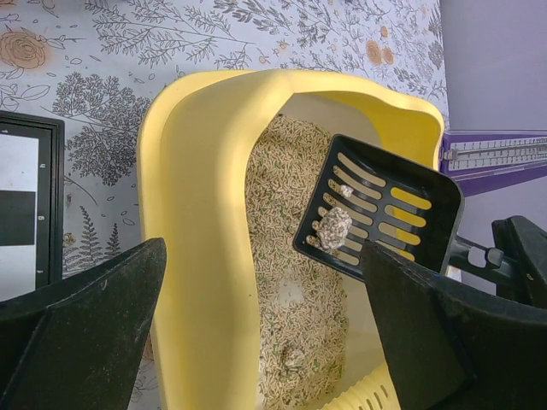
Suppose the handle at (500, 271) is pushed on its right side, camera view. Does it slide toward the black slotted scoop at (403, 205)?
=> Yes
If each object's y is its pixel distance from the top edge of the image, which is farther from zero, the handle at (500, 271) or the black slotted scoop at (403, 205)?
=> The handle
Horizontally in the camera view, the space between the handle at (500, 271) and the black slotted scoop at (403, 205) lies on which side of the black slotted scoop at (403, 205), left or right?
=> Right
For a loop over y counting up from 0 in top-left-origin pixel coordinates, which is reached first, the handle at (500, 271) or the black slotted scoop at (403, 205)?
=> The black slotted scoop
